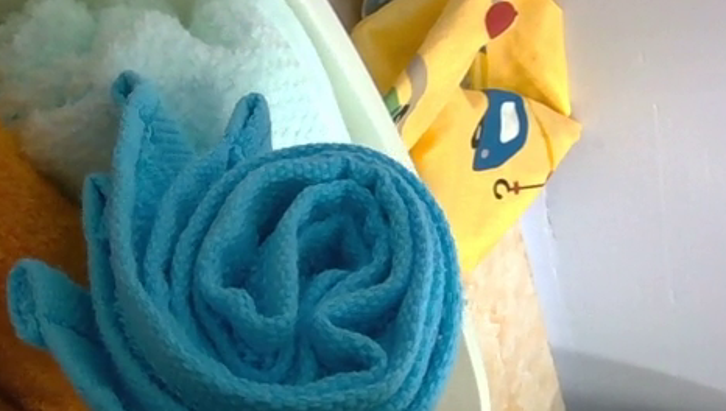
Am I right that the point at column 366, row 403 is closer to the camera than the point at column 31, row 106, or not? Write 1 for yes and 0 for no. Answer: 1
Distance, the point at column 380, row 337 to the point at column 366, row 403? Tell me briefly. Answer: Looks like 14 mm.
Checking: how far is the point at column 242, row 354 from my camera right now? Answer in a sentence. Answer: That's 84 mm.
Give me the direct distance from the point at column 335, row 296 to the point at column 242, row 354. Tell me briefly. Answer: approx 15 mm
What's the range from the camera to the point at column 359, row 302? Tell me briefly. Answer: About 90 mm from the camera.
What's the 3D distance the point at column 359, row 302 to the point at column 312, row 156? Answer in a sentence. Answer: My estimate is 23 mm.
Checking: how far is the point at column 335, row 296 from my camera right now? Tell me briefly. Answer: Estimated at 92 mm.
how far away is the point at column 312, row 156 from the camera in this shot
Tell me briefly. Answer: About 99 mm.
